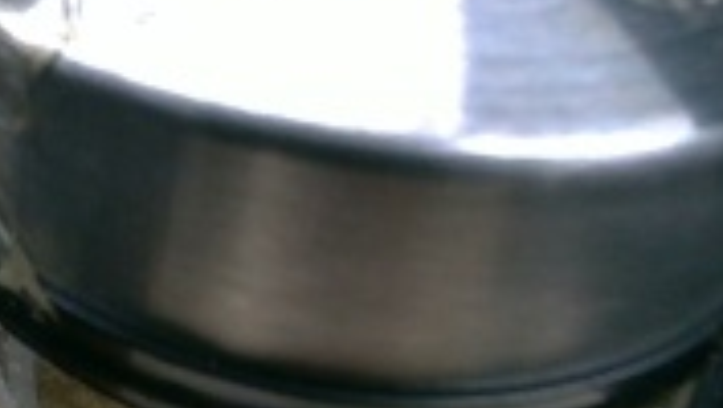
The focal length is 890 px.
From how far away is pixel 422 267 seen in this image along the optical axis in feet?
0.165

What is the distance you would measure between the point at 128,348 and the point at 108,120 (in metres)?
0.017

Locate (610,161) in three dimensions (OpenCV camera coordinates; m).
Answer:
(0.012, -0.002, 0.049)

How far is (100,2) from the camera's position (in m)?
0.046

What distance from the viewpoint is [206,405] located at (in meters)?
0.057

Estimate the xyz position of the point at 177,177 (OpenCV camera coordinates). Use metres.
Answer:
(-0.010, -0.001, 0.047)

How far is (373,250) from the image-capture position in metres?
0.049

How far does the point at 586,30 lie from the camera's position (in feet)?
0.175

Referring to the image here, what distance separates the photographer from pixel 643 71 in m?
0.052

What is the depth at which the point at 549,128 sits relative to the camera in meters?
0.048

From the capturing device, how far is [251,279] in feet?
0.166

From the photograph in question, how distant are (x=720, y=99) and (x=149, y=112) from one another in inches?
1.20

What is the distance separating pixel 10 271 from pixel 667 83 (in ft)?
0.133

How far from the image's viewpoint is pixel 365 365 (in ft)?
0.180

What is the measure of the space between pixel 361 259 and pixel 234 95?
0.038 feet

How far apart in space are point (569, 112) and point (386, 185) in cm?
1.0

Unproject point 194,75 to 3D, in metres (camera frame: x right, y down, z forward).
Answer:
(-0.009, -0.007, 0.045)

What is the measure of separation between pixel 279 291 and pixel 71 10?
2.0cm
